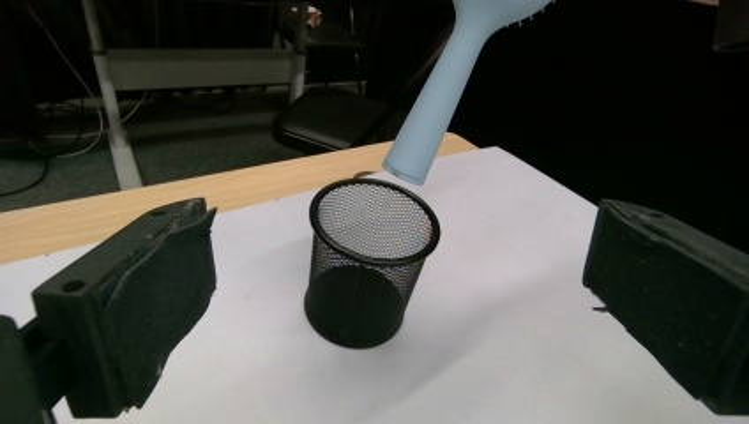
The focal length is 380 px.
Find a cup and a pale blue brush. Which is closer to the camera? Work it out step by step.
Cup: pixel (375, 225), depth ≈ 31.1 cm
Pale blue brush: pixel (423, 124), depth ≈ 23.5 cm
Compare the depths: 23.5 < 31.1
Closer to the camera: pale blue brush
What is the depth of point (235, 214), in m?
0.385
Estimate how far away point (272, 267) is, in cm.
33.8
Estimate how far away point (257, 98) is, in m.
2.128
